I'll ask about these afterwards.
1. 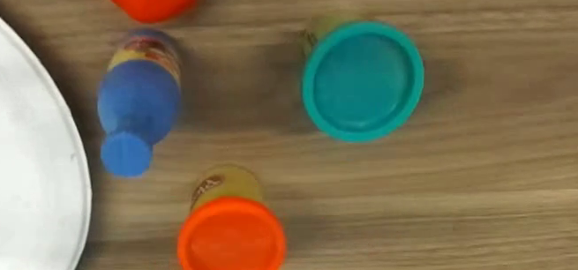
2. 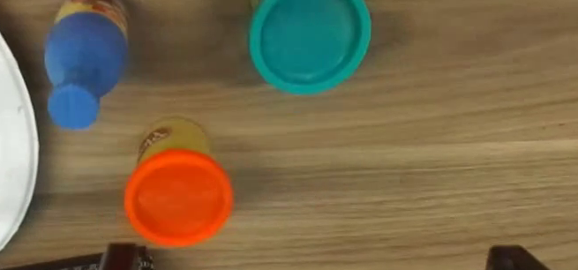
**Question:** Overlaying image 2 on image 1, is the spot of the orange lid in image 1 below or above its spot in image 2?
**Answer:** below

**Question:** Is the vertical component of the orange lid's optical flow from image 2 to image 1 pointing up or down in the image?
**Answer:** down

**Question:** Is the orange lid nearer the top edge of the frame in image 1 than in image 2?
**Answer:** no

